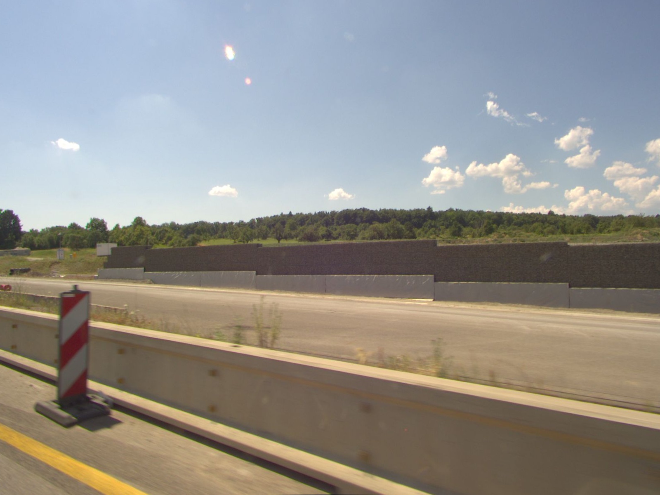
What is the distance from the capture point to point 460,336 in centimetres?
1659

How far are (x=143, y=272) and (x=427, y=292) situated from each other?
39744 millimetres

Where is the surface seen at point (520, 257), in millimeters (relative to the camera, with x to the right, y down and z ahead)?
(14927, 777, 31909)

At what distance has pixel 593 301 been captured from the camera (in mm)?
29150

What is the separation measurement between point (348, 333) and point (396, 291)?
20689 mm

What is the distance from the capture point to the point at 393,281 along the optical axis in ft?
121

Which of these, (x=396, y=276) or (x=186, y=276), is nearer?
(x=396, y=276)

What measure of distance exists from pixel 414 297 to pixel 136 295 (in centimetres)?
2350

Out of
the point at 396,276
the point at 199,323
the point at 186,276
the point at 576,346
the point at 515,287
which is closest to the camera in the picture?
the point at 576,346

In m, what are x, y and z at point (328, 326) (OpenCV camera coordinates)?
(-0.08, 3.49, 18.51)

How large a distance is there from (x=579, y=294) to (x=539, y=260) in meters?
3.53

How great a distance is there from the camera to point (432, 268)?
35403mm

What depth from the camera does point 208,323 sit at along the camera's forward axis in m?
18.8

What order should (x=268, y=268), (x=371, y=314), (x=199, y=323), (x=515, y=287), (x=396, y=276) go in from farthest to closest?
(x=268, y=268) > (x=396, y=276) > (x=515, y=287) > (x=371, y=314) > (x=199, y=323)

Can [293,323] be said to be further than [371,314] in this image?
No

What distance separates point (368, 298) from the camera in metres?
34.4

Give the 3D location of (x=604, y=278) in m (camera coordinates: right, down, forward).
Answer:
(19.56, 2.12, 29.12)

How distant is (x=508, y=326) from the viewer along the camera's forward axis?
19.7m

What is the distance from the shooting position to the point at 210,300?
97.8 ft

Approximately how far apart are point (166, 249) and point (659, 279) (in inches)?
2008

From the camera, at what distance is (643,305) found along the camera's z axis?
27722 millimetres

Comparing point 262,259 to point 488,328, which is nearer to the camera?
point 488,328

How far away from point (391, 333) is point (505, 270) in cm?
1934
